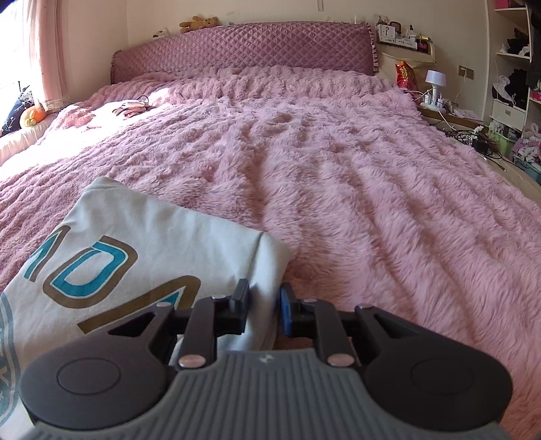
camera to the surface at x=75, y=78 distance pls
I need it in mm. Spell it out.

one thousand one hundred sixty-six millimetres

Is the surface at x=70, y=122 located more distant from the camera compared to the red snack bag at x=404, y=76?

no

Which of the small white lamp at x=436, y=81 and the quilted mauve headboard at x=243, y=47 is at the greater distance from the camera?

the quilted mauve headboard

